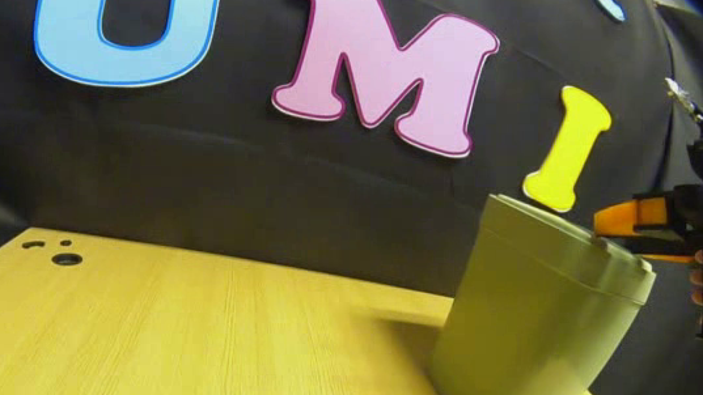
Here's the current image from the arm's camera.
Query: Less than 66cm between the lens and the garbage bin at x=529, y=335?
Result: Yes
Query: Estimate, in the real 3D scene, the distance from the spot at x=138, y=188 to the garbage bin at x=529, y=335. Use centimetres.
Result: 64.9cm
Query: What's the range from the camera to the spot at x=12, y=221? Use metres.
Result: 0.614m
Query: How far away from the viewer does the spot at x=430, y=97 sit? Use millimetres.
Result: 706mm
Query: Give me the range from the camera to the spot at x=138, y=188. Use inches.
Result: 26.2in
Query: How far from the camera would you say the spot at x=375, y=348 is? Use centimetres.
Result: 60.8cm
